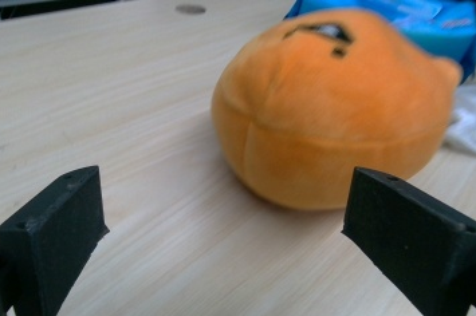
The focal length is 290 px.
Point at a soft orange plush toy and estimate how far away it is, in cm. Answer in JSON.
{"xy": [333, 97], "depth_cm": 12.2}
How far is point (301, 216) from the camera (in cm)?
18.7
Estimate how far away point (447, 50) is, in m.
0.30
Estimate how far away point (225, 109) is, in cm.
15.2
